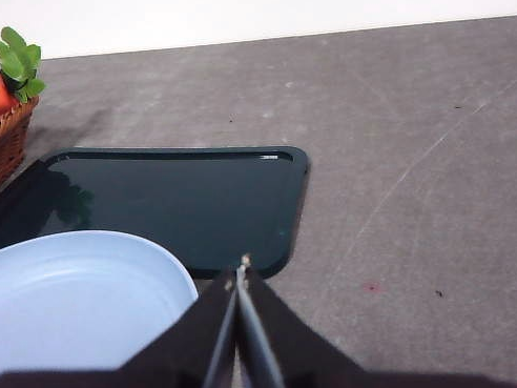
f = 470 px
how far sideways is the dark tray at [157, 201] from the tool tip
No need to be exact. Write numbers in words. Left: sixty-six millimetres
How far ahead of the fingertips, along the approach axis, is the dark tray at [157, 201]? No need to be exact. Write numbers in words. Two hundred fifty-two millimetres
